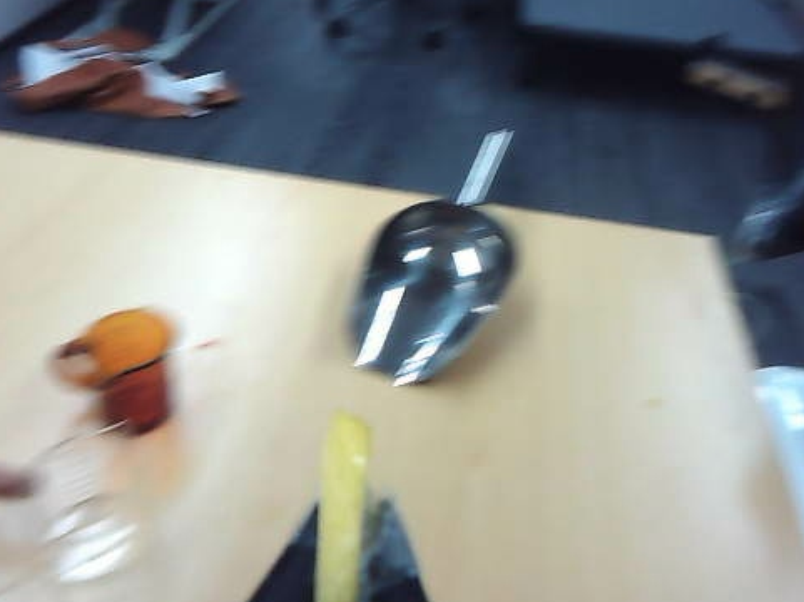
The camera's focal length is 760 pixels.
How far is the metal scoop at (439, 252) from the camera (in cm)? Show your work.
Real size ~ 11.5 cm
Endpoints: (383, 228), (507, 281)
Size in pixels = sqrt((507 - 383)**2 + (281 - 228)**2) = 135 px
Depth = focal length * real size / size in pixels = 760 * 11.5 / 135 = 64.7 cm
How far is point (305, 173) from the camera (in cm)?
225.9
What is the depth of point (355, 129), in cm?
250.5
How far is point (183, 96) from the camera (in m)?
2.530
